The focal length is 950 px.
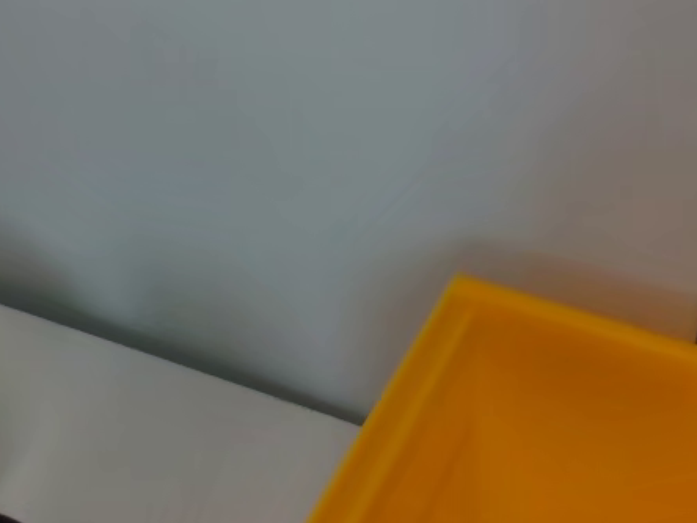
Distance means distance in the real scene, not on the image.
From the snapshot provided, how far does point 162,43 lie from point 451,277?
0.132m

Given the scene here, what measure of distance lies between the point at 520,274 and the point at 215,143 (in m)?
0.121

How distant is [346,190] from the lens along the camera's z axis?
0.338 m

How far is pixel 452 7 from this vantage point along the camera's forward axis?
10.84 inches

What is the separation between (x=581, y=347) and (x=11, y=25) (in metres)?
0.240

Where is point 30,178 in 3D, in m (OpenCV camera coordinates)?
(-0.138, -0.036, 0.413)

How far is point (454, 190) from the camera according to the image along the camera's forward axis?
1.037 feet

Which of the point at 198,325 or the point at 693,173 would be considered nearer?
the point at 693,173

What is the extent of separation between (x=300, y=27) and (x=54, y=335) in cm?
22.7

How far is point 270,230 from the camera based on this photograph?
1.203ft

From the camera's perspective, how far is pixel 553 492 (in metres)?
0.343

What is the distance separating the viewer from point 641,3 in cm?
25.1

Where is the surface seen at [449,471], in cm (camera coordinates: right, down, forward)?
(3.4, 7.1, 32.4)

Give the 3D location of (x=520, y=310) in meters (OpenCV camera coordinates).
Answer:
(0.055, 0.015, 0.304)

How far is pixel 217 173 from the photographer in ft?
1.183

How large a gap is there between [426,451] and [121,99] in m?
0.175

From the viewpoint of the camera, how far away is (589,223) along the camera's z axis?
0.301 m

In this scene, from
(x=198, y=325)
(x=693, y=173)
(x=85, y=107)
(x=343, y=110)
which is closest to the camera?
(x=693, y=173)

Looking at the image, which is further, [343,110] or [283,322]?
[283,322]

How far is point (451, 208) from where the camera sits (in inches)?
12.63

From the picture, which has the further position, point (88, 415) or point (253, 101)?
point (88, 415)

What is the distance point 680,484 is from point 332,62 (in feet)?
0.583

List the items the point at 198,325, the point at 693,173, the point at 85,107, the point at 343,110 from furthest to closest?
the point at 198,325
the point at 85,107
the point at 343,110
the point at 693,173
